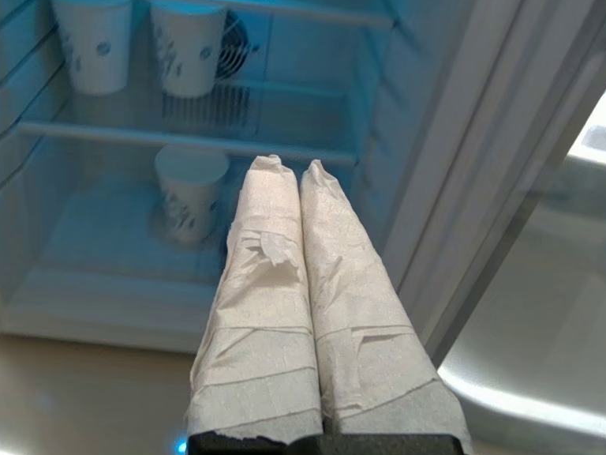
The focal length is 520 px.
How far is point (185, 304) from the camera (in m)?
0.50
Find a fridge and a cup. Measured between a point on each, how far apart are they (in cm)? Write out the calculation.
Fridge: pixel (427, 50), depth ≈ 30.6 cm
Cup: pixel (94, 16), depth ≈ 43.7 cm
Offset in the image plane ≈ 25.0 cm
Depth offset = 43.7 - 30.6 = 13.1 cm
Total distance = √(offset in the image plane² + depth offset²) = √(25.0² + 13.1²) = 28.2 cm
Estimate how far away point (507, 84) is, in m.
0.23
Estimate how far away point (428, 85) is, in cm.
30.9
